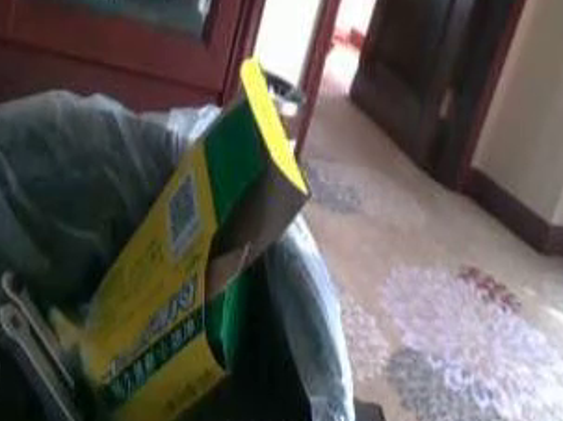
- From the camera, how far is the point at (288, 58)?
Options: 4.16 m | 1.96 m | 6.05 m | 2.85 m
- 1.96 m
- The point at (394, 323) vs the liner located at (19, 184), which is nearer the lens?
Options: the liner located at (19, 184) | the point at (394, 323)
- the liner located at (19, 184)
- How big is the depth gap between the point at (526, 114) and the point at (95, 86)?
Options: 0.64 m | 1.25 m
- 1.25 m
